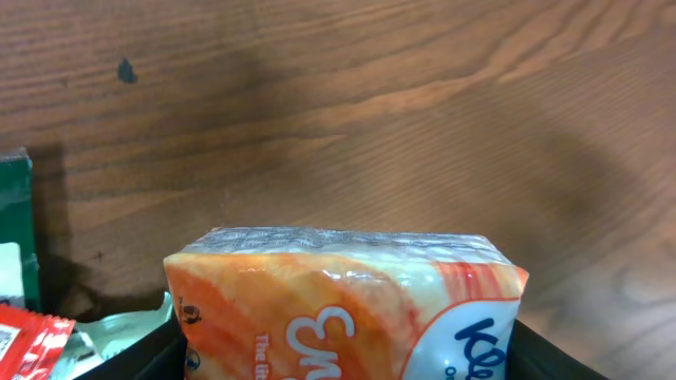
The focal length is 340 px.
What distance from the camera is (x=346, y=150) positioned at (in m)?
0.23

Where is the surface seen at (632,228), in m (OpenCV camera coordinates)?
(0.247, 0.032, 0.286)

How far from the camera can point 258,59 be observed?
227 millimetres

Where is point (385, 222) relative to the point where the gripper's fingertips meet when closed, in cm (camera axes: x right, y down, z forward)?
(3.1, -1.2, 13.6)

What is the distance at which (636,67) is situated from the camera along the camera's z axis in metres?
0.32

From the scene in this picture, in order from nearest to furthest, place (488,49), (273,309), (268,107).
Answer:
(273,309), (268,107), (488,49)

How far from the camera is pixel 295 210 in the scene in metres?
0.22

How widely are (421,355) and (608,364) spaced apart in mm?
290

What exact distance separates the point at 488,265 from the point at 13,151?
0.24 m

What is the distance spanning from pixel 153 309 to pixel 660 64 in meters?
0.47

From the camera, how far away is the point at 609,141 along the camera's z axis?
0.29 meters

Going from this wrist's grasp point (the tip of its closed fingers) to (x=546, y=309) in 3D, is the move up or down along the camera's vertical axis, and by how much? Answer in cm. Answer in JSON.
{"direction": "down", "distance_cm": 5.5}

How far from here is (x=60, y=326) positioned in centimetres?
15.0

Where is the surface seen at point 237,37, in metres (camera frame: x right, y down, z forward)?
(-0.068, -0.101, 0.226)

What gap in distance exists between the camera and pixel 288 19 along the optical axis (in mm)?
237

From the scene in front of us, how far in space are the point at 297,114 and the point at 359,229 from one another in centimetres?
8.7

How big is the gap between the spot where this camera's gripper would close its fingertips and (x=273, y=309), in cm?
3.4

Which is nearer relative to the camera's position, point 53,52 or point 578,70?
point 53,52

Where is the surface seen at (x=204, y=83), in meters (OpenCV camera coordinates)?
(-0.086, -0.067, 0.216)

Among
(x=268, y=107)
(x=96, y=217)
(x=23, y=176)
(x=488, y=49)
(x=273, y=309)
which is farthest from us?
(x=488, y=49)

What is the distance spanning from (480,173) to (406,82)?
0.09 metres

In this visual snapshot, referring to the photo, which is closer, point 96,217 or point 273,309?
point 273,309

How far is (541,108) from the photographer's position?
0.28 meters

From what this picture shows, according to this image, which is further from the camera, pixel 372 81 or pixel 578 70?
pixel 578 70

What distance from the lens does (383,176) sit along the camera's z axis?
0.775 ft

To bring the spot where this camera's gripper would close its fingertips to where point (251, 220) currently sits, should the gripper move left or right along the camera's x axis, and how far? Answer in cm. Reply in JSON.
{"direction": "left", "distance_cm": 5.3}

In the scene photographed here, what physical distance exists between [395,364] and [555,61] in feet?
1.05
